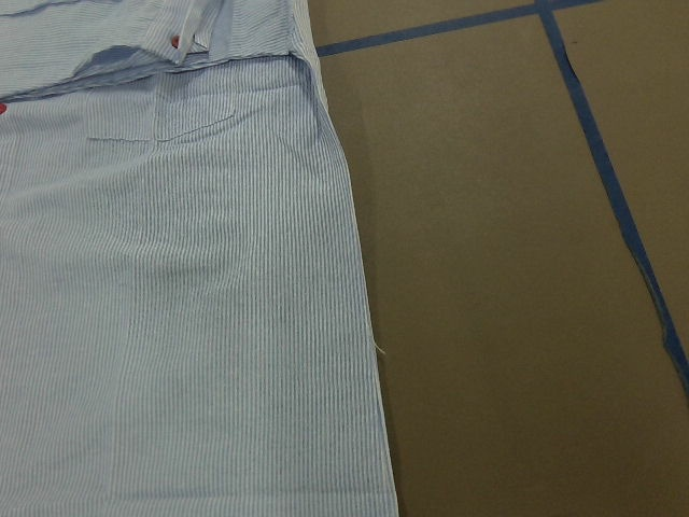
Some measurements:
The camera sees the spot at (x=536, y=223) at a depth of thirty-one centimetres.
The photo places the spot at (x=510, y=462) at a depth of twenty-seven centimetres.
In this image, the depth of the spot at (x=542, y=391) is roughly twenty-eight centimetres.
